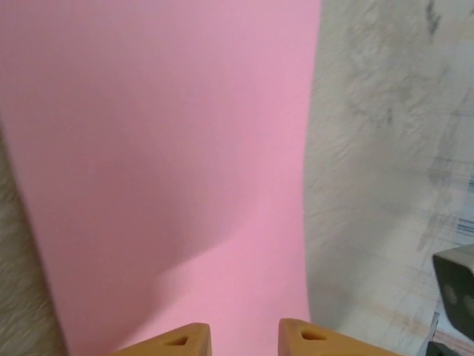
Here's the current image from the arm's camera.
- how to center the jaws on the pink paper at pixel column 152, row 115? left or right, up or down, how much
Roughly is fine. Don't use digits.
- Left two centimetres and up five centimetres.
- How far is the pink paper beyond where the jaws currently end, along the gripper axis? Roughly is fine. Don't use digits.
- Two centimetres.
